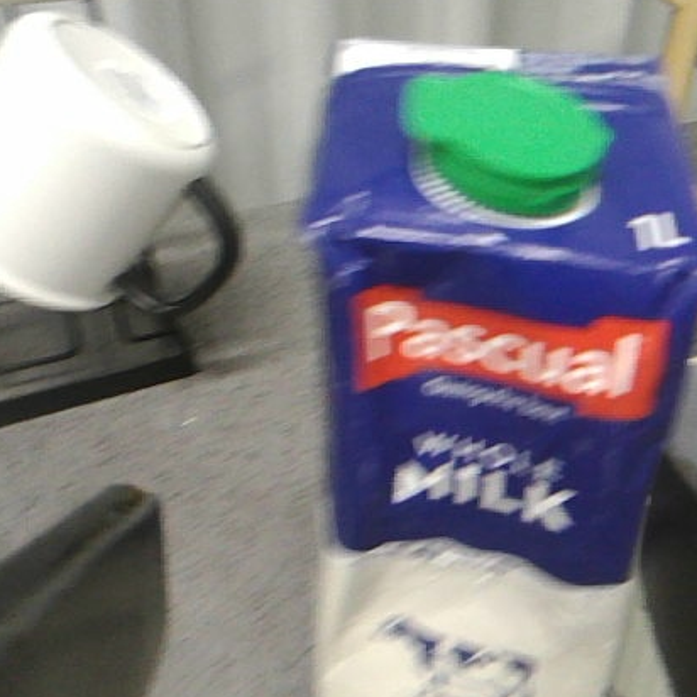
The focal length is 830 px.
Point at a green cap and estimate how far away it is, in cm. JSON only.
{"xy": [518, 144], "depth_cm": 12.4}
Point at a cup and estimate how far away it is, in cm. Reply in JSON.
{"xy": [73, 141], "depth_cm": 30.6}
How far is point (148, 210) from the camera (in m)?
0.344
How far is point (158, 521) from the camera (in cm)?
11.2
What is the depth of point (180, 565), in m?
0.318
